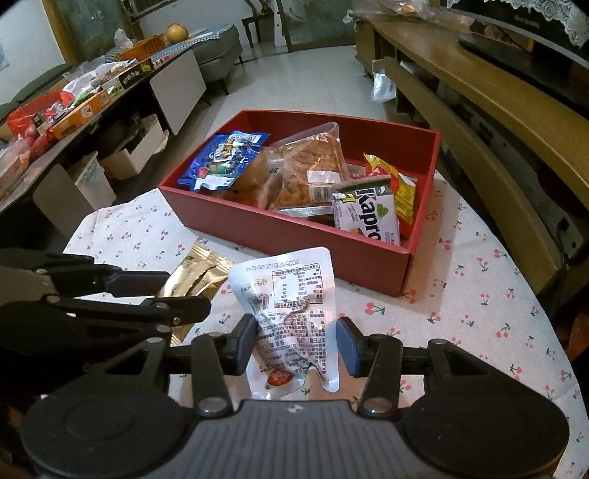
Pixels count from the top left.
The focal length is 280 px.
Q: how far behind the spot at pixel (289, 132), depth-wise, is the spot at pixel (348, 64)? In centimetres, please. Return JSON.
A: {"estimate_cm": 119.1}
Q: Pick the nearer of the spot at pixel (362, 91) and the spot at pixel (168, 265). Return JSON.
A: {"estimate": "spot at pixel (168, 265)"}
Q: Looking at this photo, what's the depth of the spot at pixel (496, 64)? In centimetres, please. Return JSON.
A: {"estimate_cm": 32.6}
